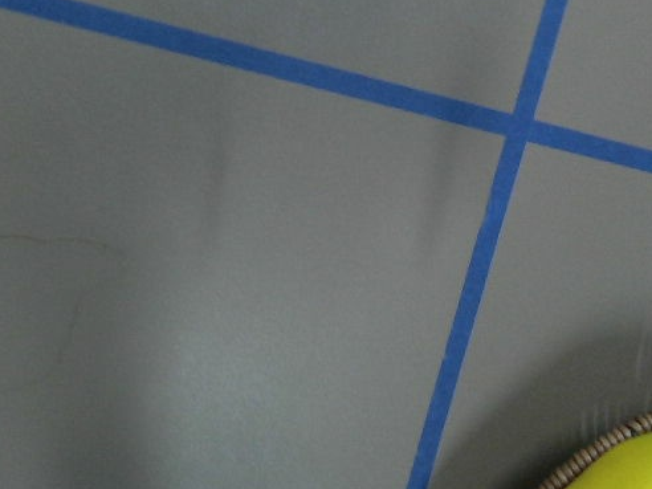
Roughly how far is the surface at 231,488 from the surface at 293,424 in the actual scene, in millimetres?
Roughly 41 millimetres
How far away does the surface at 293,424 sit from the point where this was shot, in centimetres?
Roughly 27.8 centimetres
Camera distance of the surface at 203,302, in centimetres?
Roughly 26.3 centimetres
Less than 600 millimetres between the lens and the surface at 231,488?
Yes
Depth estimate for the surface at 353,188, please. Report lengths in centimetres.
Roughly 26.6 centimetres
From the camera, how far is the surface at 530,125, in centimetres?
Roughly 27.3 centimetres
